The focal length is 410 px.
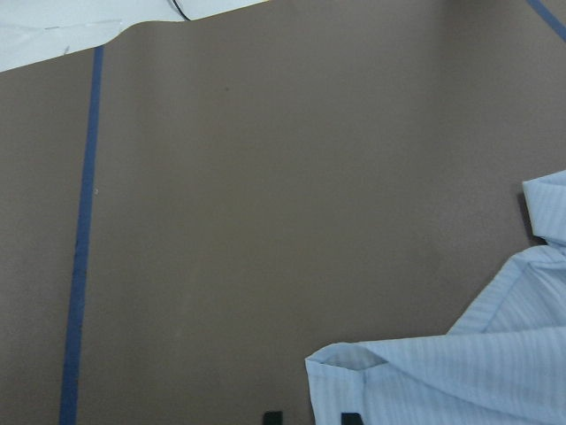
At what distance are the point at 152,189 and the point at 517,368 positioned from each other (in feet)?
0.85

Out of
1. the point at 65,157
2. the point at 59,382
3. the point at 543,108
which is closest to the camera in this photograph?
the point at 59,382

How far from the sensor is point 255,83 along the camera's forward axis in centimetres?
35.4

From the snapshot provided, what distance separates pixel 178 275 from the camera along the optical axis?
26.8cm

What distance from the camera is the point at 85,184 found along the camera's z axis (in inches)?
12.65

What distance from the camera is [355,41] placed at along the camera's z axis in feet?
1.20

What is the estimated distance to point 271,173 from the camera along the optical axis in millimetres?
300

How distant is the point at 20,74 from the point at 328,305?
392 mm

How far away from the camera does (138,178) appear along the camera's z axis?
316 millimetres

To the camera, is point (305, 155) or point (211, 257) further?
point (305, 155)

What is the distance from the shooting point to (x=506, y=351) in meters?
0.21

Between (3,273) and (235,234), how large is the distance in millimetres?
169

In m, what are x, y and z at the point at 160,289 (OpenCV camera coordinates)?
(-0.079, 0.048, 0.264)

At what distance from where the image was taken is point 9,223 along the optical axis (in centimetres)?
31.3

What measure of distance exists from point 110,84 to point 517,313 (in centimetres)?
37.3

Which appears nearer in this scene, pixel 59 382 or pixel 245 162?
pixel 59 382

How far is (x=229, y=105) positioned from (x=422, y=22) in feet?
0.61

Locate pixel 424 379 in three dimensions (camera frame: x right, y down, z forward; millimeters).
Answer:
(73, 85, 213)

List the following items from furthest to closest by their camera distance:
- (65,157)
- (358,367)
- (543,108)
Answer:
1. (65,157)
2. (543,108)
3. (358,367)

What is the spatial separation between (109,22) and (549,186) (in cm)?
64.4

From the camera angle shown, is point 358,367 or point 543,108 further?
point 543,108

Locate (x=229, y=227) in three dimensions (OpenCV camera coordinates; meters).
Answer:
(-0.037, 0.009, 0.281)

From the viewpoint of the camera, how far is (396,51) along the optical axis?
0.35 metres
